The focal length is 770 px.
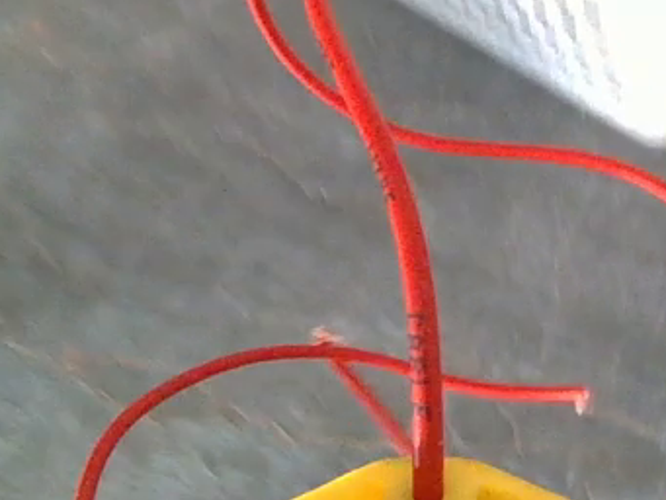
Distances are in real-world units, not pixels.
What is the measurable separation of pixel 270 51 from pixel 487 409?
0.580ft

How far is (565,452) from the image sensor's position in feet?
0.675

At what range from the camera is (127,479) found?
243 mm

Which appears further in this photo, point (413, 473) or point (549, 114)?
point (549, 114)

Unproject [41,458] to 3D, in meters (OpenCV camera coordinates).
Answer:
(-0.090, 0.065, 0.256)

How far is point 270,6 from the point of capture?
0.333m

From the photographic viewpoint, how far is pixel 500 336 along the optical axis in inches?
8.96

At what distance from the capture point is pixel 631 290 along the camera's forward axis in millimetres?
221

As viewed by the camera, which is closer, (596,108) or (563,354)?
(563,354)

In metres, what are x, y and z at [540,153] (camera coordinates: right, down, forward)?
(0.070, -0.032, 0.249)

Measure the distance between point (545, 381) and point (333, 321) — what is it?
7.0 centimetres

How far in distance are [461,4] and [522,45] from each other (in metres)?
0.026

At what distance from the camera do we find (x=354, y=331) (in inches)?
9.61

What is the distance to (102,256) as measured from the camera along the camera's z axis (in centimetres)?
29.0

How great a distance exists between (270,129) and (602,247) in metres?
0.134

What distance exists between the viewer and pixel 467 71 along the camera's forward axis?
0.282 m

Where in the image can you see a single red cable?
[391, 170]

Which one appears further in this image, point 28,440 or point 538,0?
point 28,440
